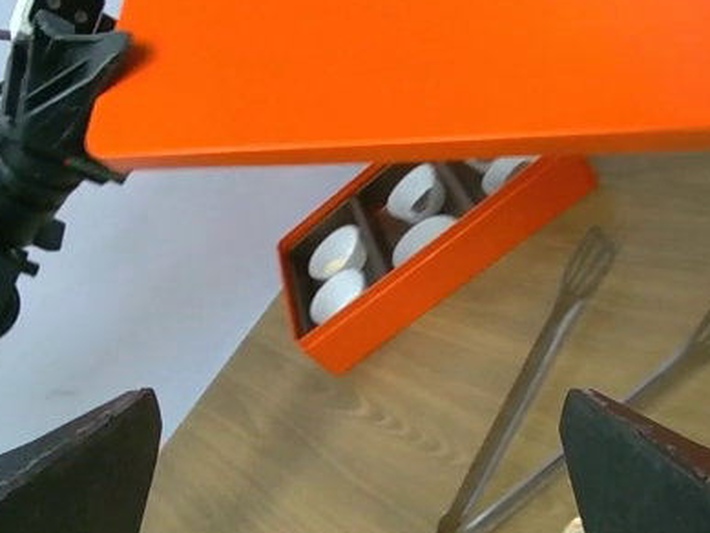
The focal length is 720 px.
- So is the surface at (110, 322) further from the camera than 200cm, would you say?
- No
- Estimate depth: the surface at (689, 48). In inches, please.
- 10.6in
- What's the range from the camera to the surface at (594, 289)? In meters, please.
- 0.573m
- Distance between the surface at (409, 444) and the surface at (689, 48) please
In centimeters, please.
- 40.9cm
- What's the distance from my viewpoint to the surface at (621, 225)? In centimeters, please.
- 59.9cm
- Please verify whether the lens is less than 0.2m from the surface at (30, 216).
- No
